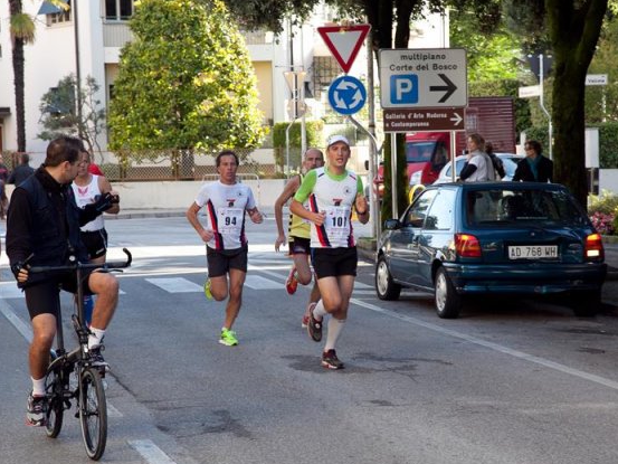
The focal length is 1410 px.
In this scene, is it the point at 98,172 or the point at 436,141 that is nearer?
the point at 98,172

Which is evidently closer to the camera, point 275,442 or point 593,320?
point 275,442

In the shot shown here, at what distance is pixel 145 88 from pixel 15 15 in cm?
488

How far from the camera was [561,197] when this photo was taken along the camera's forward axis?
1489 cm

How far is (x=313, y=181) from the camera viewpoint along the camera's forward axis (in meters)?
11.4

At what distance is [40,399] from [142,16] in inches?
1571

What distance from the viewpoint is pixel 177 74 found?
46.5m

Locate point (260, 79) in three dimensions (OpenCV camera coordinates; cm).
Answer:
(-194, -614, 5693)

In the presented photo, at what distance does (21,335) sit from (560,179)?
7.89 metres

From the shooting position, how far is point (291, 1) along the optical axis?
24480 mm

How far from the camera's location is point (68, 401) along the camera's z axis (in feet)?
26.8

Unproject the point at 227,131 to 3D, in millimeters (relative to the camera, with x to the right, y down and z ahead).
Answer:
(-2747, -3387, 47435)

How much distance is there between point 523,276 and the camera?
14163mm

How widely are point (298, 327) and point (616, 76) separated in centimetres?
3542

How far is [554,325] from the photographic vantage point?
14.1 meters

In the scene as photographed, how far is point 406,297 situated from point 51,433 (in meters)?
9.20

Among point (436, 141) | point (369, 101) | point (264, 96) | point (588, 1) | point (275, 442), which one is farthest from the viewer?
point (264, 96)

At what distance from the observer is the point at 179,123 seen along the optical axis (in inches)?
1852

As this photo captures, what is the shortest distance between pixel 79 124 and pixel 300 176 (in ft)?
125

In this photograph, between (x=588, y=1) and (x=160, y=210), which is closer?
(x=588, y=1)

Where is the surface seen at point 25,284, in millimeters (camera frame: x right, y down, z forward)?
(-1611, 298, 8000)

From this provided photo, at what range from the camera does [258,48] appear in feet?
184

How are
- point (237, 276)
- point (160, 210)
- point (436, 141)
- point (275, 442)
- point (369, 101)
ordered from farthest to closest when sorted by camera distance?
1. point (160, 210)
2. point (436, 141)
3. point (369, 101)
4. point (237, 276)
5. point (275, 442)
